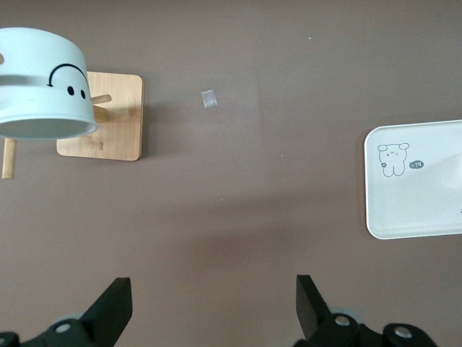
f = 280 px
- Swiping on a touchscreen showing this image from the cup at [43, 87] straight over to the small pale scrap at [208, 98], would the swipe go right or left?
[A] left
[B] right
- B
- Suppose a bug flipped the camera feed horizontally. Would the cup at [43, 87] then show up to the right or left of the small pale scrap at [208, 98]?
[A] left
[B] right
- B
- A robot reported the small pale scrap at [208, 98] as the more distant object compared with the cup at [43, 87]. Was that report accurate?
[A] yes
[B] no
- A
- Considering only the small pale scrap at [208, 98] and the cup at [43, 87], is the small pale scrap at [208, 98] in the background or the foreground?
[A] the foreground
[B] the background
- B
